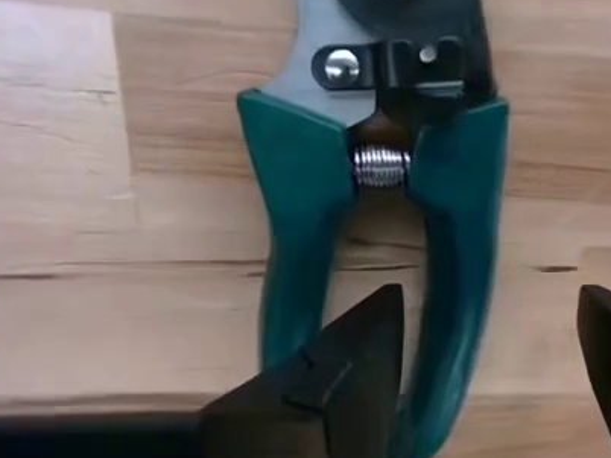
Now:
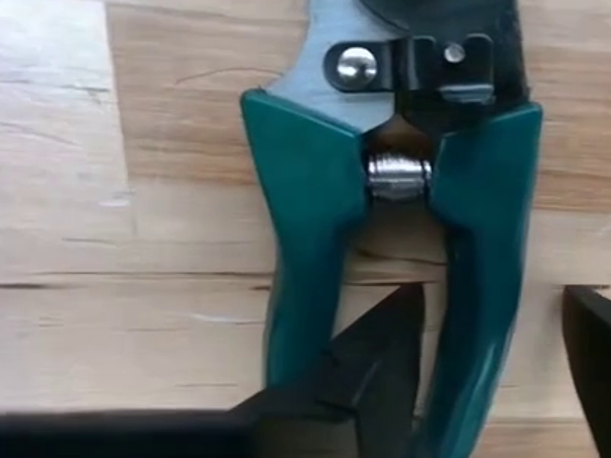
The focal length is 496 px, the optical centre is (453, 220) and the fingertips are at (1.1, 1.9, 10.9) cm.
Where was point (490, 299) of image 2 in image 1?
[467, 282]
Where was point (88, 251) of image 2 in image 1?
[95, 243]
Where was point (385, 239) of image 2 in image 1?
[371, 226]
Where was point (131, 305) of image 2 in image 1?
[133, 293]
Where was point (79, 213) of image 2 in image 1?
[87, 207]
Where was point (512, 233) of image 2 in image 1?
[486, 219]
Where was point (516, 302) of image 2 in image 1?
[491, 284]
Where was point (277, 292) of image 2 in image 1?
[270, 280]
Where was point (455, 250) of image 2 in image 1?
[434, 235]
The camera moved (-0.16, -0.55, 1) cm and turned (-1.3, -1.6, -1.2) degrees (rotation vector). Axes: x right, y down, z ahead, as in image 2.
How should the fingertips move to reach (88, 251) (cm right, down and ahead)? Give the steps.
Same point in image 1: (95, 243)
Lens distortion: small
Corrected for the turn = (95, 243) rotated by (1.3, 1.6, 1.2) degrees = (116, 224)
Disparity in x = 116 - 88 = 28 px
Pixels from centre = 116 - 453 = -337 px
Depth = (focal length * move right - pixels from centre * move ahead) / disparity = (496 * (-0.16) - (-337) * 1) / 28 = (-79.36 - (-337)) / 28 = 257.64 / 28 = 9.2 cm
Right of the camera = (x - centre x) * depth / focal length = (88 - 453) * 9.2 / 496 = -6.8 cm
Down from the camera = (y - centre y) * depth / focal length = (251 - 220) * 9.2 / 496 = 0.6 cm
Offset = (right, down, depth) - fingertips = (-6.8, 0.6, 9.2) - (1.1, 1.9, 10.9) = (-7.9, -1.3, -1.7) cm
Would closing now pinch that exact spot? no
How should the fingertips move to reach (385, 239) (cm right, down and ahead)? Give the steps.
Same point in image 1: (371, 226)
Lens distortion: small
Corrected for the turn = (371, 226) rotated by (1.3, 1.6, 1.2) degrees = (385, 213)
Disparity in y = 213 - 239 = -26 px
Pixels from centre = 213 - 220 = -7 px
Depth = (focal length * move down - pixels from centre * move ahead) / disparity = (496 * (-0.55) - (-7) * 1) / (-26) = (-272.8 - (-7)) / (-26) = -265.8 / (-26) = 10.2 cm
Right of the camera = (x - centre x) * depth / focal length = (385 - 453) * 10.2 / 496 = -1.4 cm
Down from the camera = (y - centre y) * depth / focal length = (239 - 220) * 10.2 / 496 = 0.4 cm
Offset = (right, down, depth) - fingertips = (-1.4, 0.4, 10.2) - (1.1, 1.9, 10.9) = (-2.5, -1.5, -0.7) cm
Would closing now pinch that exact spot? maybe
